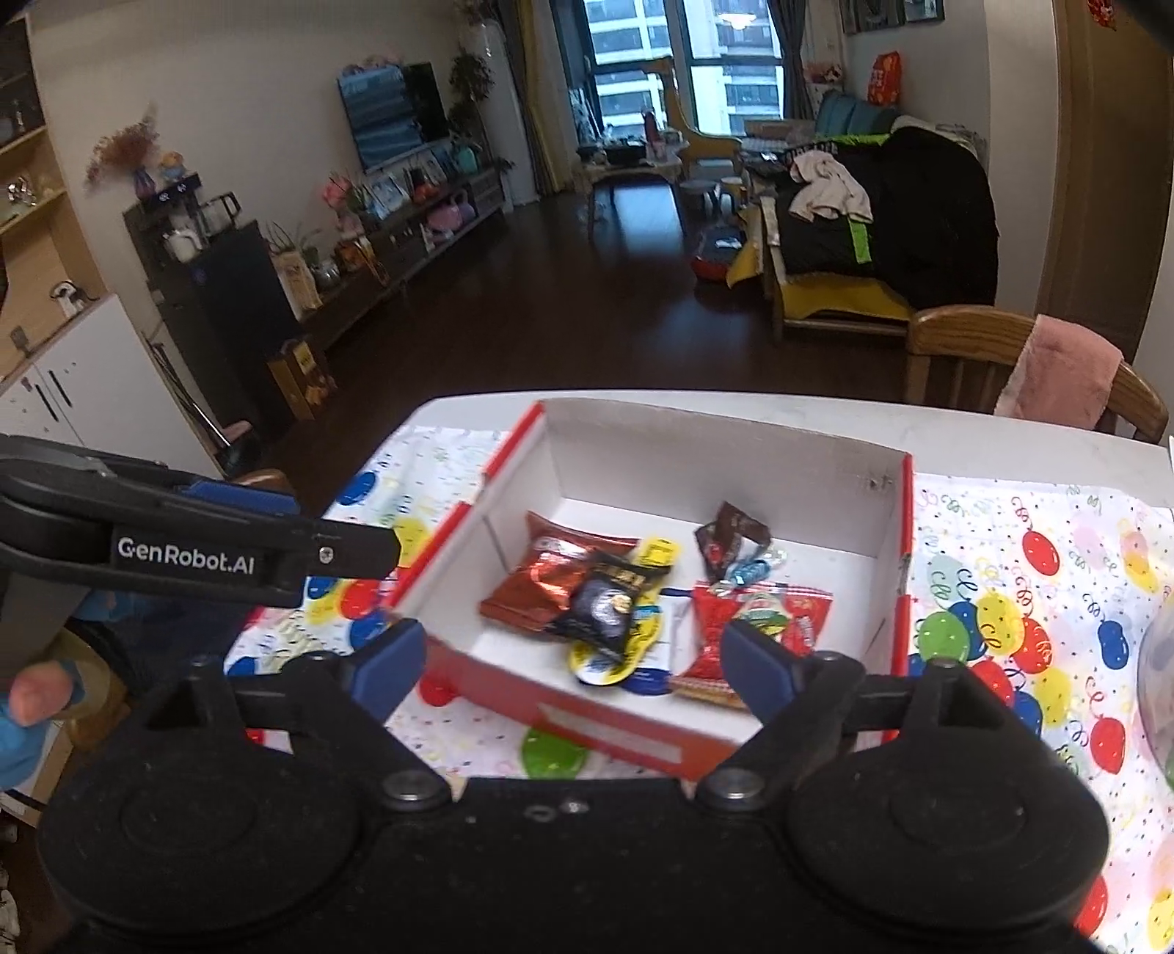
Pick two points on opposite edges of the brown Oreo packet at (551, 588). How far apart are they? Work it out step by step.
True span ~ 8.1 cm
Edges: (529, 631), (581, 531)
Span in the image = sqrt((581 - 529)**2 + (631 - 531)**2) = 113 px
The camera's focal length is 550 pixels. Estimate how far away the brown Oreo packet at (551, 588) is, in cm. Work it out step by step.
Depth = focal length * true span / span in the image = 550 * 8.1 / 113 = 39.4 cm
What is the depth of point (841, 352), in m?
1.827
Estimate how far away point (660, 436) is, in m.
0.401
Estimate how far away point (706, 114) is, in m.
3.689
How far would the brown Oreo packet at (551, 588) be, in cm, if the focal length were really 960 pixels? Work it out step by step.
Depth = focal length * true span / span in the image = 960 * 8.1 / 113 = 68.8 cm
